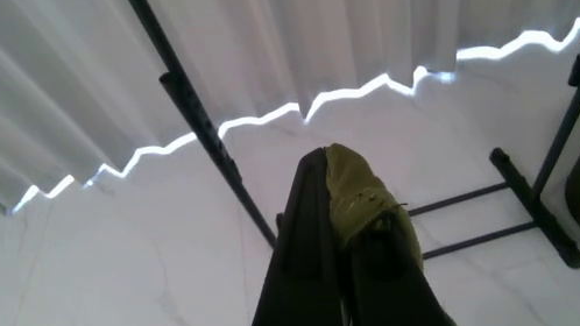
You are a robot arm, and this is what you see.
farther object (pixel column 450, row 257 | pixel column 259, row 204): pixel column 259, row 204
farther object (pixel column 218, row 45 | pixel column 189, row 92): pixel column 218, row 45
farther object (pixel column 539, row 197 | pixel column 33, row 185): pixel column 33, row 185
pixel column 12, row 249 observed depth (m): 1.45
real distance pixel column 539, row 197 to pixel column 189, row 92 (m): 0.95
point-to-point distance pixel column 259, row 204–pixel column 12, row 249 (m): 0.99
